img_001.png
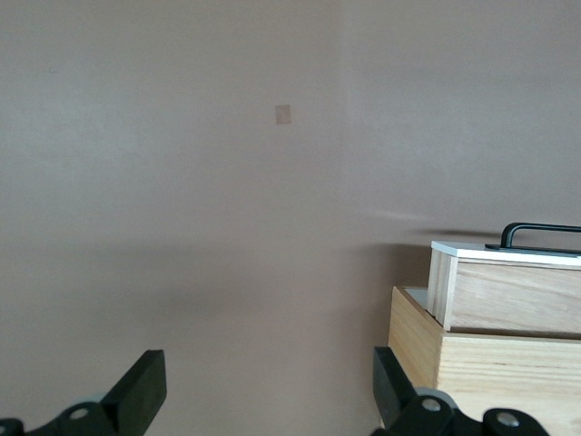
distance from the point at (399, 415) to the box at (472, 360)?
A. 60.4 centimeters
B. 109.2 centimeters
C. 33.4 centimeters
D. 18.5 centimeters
C
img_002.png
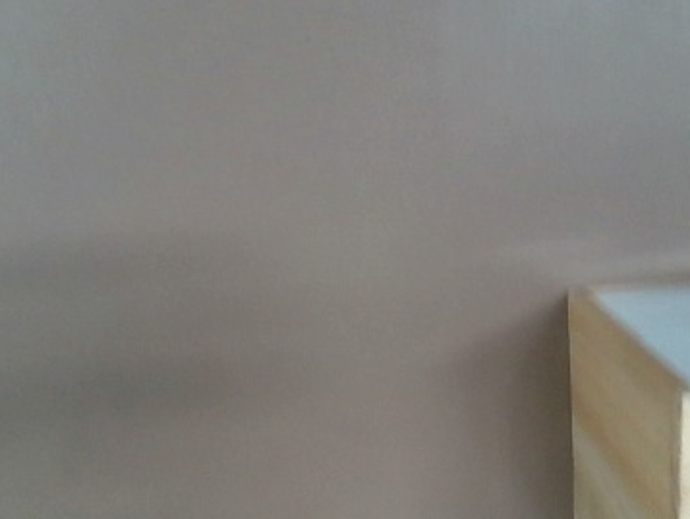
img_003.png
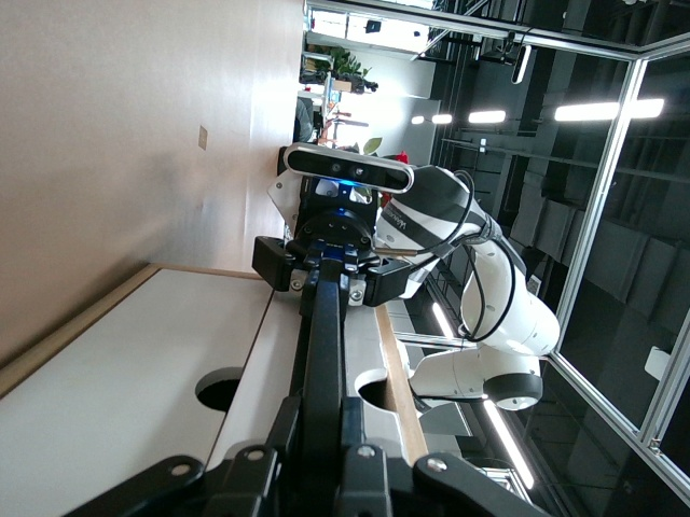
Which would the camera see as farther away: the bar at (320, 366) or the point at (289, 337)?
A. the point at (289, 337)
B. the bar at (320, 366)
A
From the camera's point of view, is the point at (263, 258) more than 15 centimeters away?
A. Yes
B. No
A
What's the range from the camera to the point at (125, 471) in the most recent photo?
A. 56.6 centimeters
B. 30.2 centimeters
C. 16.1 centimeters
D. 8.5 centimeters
C
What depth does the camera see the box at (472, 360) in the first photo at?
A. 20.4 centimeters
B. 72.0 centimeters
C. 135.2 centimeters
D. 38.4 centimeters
D
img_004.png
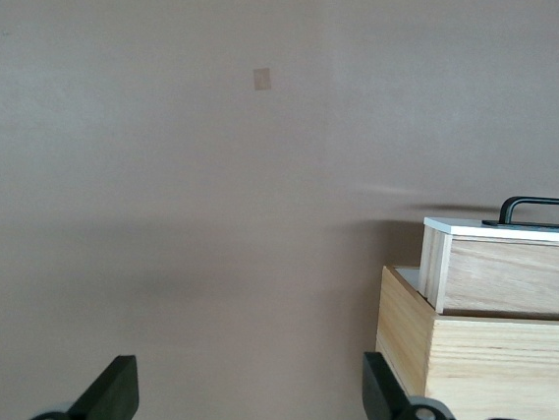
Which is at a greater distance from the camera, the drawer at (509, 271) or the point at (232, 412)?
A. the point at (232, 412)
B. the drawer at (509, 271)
A
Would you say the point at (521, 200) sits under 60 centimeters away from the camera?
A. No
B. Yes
B
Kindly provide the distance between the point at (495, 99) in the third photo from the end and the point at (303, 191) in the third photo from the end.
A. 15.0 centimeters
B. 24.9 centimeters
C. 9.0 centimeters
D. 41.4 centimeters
A
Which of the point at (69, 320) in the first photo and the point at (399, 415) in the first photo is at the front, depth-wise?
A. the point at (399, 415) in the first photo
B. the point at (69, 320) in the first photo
A
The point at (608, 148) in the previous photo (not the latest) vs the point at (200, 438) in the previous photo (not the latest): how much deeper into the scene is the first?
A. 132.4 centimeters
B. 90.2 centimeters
A
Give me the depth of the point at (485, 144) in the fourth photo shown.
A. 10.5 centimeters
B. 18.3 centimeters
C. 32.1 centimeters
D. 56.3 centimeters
D
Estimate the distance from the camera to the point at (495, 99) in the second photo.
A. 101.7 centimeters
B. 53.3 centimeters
B
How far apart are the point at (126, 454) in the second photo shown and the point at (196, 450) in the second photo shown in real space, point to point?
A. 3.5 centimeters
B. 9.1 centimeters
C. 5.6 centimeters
C
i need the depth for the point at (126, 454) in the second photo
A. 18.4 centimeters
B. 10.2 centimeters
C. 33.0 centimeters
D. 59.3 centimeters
D
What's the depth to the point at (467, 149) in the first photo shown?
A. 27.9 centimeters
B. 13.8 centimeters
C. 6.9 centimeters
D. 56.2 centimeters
D
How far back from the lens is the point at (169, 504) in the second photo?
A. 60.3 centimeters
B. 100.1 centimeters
A
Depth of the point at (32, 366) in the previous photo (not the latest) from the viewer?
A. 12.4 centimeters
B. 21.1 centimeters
B
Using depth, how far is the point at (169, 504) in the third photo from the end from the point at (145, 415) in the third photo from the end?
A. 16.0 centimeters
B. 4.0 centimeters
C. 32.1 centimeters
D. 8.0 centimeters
D
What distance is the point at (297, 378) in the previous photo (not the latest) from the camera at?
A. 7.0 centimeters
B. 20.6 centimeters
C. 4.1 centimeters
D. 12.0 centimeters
B
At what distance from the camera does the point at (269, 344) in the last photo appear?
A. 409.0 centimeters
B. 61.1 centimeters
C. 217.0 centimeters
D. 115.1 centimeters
B
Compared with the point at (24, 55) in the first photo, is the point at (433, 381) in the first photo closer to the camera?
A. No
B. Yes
B
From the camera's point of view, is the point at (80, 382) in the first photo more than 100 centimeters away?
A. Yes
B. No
B
